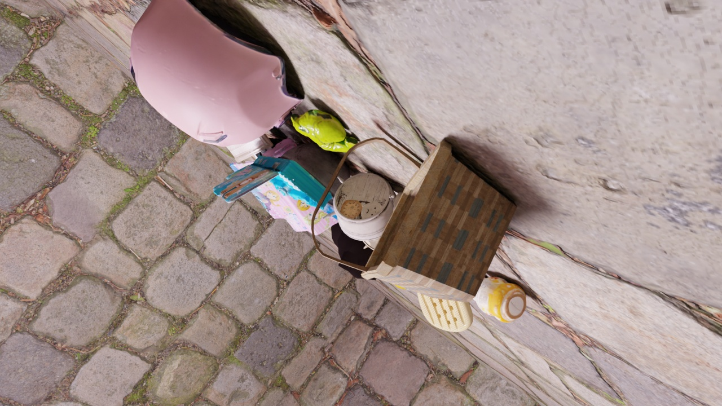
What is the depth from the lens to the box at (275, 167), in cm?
87.2
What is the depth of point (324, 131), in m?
0.71
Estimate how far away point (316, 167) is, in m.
0.89
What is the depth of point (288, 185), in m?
1.04
